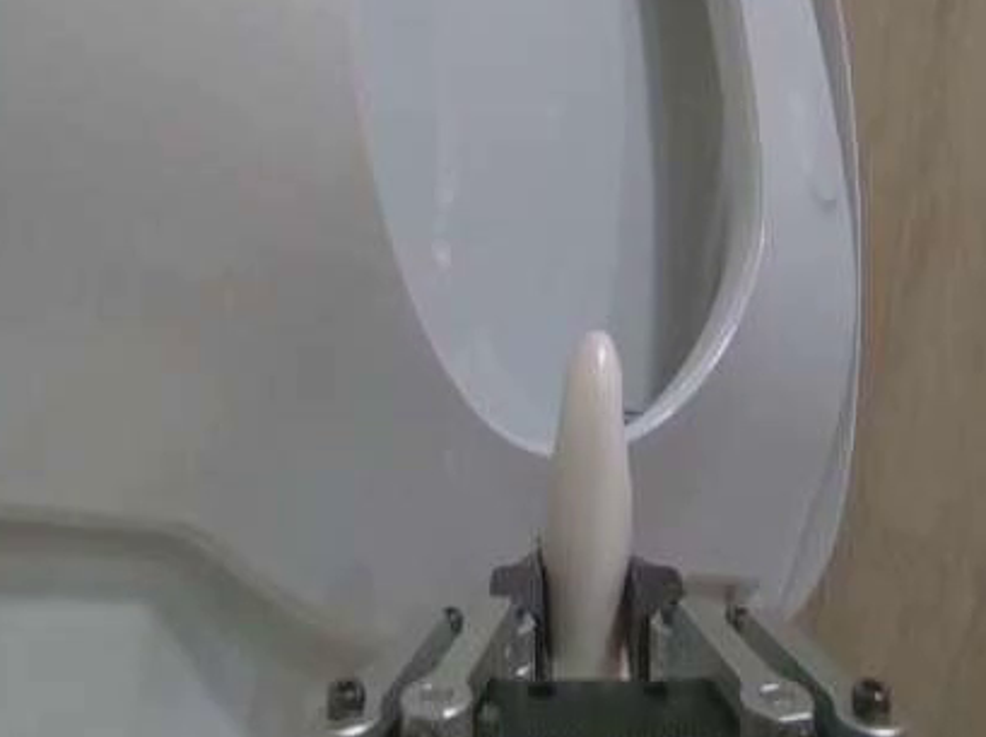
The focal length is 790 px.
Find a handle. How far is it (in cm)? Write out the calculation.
Position in the image: (589, 444)
Edges: (548, 504), (632, 504)
Size in pixels = 632 − 548 = 84 px
True size ≈ 2.1 cm
Depth = focal length × true size / size in pixels = 790 × 2.1 / 84 = 19.8 cm
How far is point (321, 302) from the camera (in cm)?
22.5
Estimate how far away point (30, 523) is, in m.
0.204
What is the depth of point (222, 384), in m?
0.215
